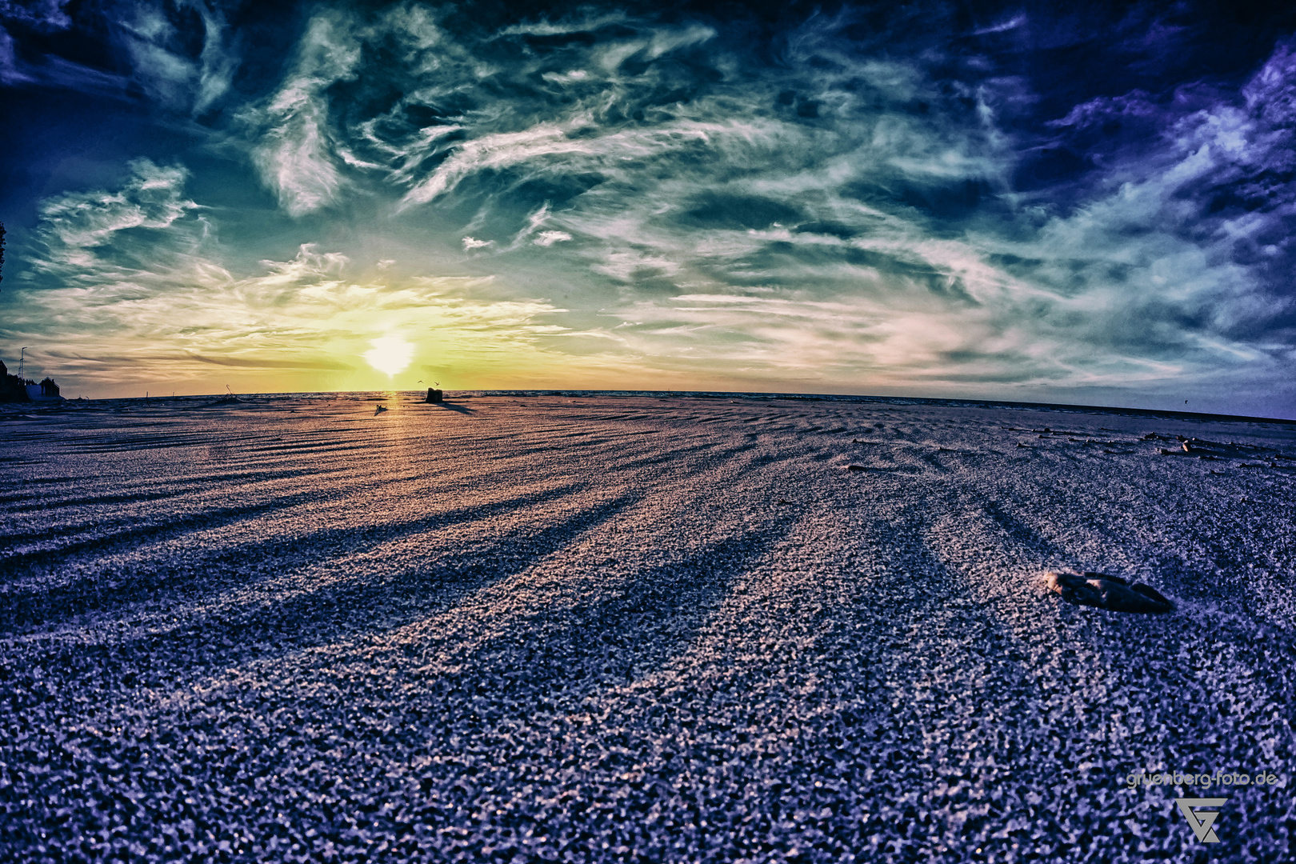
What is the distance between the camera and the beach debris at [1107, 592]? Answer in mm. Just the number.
307
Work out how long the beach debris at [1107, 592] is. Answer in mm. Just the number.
65
